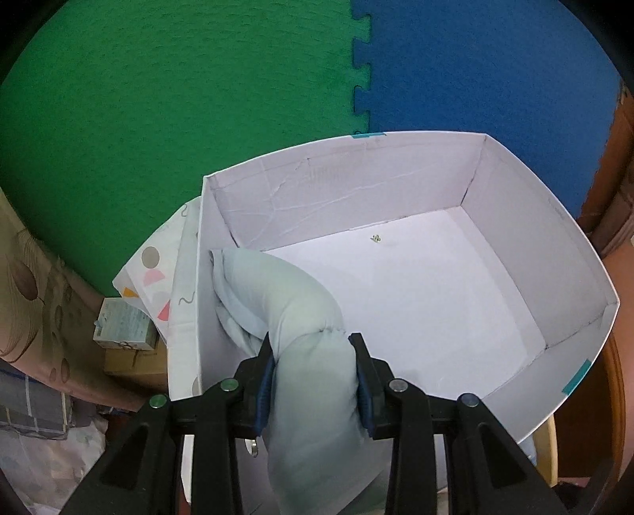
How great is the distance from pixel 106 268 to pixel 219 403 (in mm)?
543

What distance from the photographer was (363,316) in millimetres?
220

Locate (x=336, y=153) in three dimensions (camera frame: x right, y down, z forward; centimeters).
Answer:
(2.0, -10.2, 19.3)

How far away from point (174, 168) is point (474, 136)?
40.3 cm

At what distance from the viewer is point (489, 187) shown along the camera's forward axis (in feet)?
0.728

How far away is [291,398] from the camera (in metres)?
0.082

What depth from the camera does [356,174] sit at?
0.214 m

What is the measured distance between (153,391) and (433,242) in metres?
0.722

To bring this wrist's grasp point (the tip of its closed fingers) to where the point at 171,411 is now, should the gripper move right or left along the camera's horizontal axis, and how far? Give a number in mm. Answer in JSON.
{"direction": "left", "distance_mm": 49}

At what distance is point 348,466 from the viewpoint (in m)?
0.070

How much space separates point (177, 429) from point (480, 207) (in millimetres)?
345

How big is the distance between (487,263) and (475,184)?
0.100 meters

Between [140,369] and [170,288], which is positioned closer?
[170,288]

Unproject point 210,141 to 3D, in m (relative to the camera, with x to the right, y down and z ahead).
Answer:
(-0.145, -0.185, 0.287)

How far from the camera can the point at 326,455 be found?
70 millimetres

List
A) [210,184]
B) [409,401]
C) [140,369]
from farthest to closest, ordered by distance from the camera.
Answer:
1. [140,369]
2. [210,184]
3. [409,401]

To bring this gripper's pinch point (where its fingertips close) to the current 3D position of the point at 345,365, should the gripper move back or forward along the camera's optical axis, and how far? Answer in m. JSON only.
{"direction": "back", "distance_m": 0.042}

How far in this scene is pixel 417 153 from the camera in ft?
0.680

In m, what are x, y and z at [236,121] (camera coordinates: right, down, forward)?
(-0.105, -0.205, 0.275)

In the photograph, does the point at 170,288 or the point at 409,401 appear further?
the point at 170,288

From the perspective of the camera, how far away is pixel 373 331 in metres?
0.212

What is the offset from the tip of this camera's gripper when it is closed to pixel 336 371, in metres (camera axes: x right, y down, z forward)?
(0.009, 0.003, -0.044)

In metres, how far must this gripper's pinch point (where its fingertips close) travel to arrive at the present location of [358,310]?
0.102

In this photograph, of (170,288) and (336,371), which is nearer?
(336,371)

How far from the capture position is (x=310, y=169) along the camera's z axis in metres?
0.198

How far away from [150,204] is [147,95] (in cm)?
18.7

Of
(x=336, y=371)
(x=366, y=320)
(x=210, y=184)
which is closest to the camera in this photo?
(x=336, y=371)
